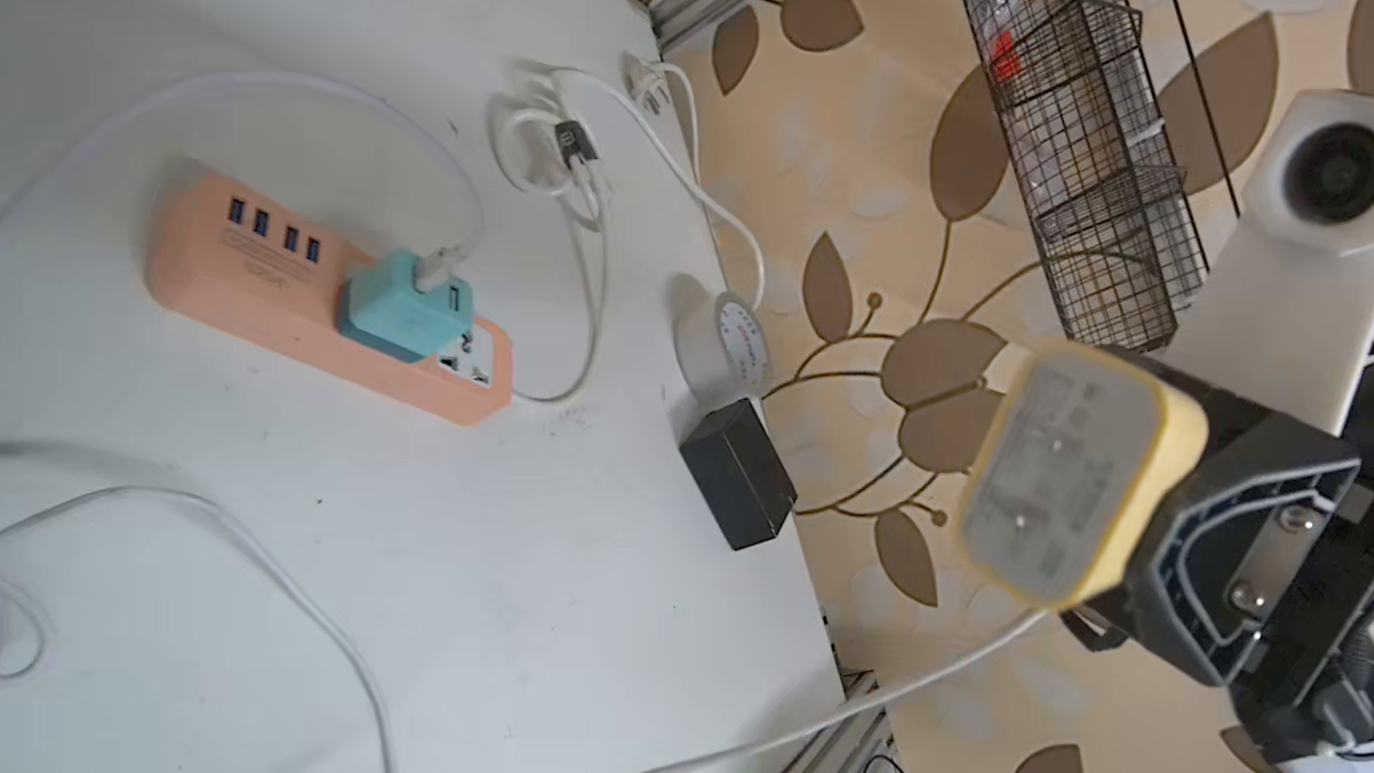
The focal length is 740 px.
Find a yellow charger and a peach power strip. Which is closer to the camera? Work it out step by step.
Yellow charger: at (1093, 445), depth ≈ 14.9 cm
Peach power strip: at (250, 267), depth ≈ 30.6 cm
Compare the depths: 14.9 < 30.6
Answer: yellow charger
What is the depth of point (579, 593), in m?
0.465
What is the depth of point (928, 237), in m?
0.760
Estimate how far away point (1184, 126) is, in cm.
64.1
